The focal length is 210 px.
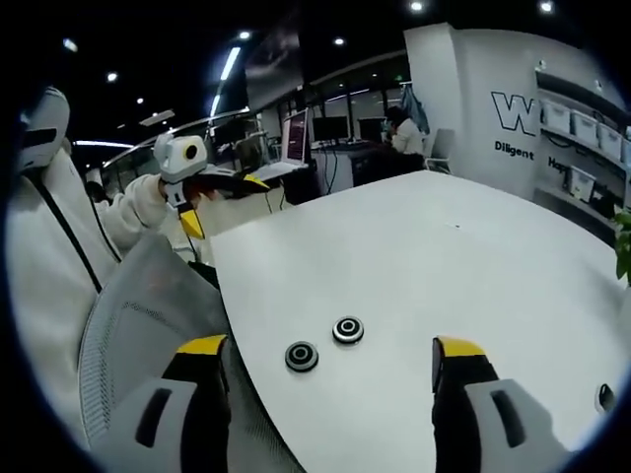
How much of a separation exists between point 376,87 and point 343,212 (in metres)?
3.55

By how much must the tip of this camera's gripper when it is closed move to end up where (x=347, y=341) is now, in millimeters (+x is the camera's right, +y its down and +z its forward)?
(27, 71, 131)

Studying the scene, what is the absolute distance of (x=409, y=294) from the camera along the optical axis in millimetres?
329

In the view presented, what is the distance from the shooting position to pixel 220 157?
10.756ft

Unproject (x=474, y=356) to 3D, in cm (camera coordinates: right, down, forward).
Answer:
(7.2, 5.5, 7.0)

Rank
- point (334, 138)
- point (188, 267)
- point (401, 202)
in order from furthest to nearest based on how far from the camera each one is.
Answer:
point (334, 138) → point (401, 202) → point (188, 267)

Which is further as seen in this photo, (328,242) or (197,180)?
(328,242)

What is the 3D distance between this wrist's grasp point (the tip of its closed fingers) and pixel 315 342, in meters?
0.17

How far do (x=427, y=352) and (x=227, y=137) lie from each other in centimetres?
392.1

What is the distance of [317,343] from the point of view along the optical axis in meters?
0.27

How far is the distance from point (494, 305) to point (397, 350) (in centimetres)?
19.9

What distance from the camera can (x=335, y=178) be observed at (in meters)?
2.36

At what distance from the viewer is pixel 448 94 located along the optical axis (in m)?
1.60

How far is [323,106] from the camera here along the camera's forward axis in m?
3.96

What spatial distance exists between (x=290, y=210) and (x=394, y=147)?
5.934 feet

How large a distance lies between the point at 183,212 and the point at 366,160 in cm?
218.7

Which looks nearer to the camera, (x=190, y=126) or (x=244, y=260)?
(x=244, y=260)

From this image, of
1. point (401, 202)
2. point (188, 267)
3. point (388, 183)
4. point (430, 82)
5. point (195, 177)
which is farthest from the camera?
point (430, 82)

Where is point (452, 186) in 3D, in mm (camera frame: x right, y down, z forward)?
(582, -253, 802)

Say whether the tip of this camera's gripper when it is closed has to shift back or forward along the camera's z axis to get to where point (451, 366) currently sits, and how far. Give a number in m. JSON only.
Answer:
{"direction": "back", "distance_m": 0.055}

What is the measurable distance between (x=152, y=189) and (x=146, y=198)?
0.02 metres

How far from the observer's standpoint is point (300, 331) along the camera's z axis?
29.4 cm

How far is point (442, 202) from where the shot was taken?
25.42 inches

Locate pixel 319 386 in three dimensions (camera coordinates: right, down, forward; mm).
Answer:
(-5, 179, 214)

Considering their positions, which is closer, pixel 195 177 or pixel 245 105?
pixel 195 177

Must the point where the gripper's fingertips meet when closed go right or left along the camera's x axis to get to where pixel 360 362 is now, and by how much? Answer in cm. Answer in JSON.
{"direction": "right", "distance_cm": 4.3}

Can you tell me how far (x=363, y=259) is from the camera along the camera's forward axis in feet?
1.41
